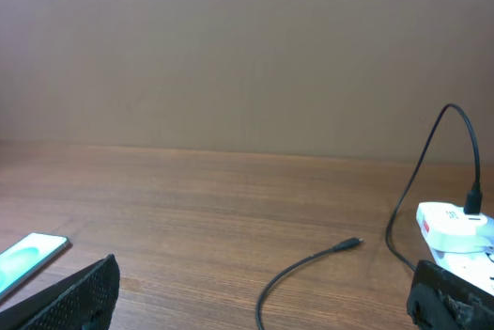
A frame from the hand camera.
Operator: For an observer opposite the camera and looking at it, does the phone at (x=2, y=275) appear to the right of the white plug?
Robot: yes
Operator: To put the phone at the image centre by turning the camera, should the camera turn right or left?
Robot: left
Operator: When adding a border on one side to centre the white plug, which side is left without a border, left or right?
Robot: left
